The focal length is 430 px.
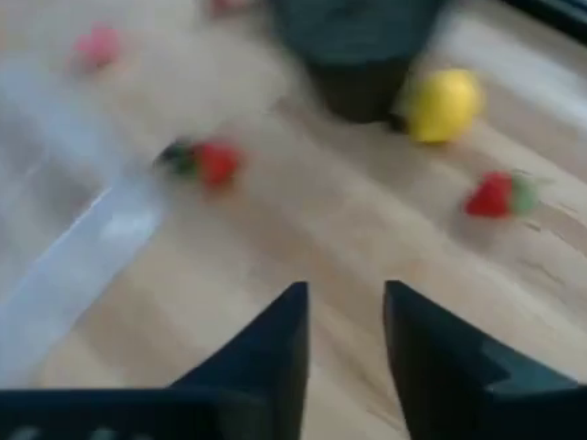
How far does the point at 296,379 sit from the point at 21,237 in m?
0.340

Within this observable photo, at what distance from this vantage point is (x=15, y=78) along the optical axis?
0.393 m

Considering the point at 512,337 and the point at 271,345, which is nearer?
the point at 271,345

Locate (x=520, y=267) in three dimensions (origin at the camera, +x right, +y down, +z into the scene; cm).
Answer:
(15.2, 3.2, 27.9)

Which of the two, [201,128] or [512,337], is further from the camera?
[201,128]

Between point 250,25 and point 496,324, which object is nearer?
point 496,324

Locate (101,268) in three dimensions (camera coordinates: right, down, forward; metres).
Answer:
(-0.143, 0.037, 0.325)

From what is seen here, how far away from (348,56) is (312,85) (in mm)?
50

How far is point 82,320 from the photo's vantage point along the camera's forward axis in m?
0.315

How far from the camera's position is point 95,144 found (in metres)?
0.359

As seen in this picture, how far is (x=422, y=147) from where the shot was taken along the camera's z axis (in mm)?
315

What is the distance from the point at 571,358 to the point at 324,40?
0.246 meters

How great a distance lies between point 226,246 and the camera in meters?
0.315

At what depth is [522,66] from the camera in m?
0.321

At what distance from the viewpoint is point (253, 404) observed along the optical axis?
4.8cm

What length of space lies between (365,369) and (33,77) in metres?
0.375

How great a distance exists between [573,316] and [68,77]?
17.24 inches

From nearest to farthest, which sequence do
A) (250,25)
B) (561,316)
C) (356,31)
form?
(356,31), (561,316), (250,25)

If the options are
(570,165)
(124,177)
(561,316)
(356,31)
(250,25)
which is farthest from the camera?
(250,25)

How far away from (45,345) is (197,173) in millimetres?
165

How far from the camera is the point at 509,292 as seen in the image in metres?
0.275

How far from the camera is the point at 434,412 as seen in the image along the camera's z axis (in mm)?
71

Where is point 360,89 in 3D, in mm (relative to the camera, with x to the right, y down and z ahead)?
(42, -81, 265)
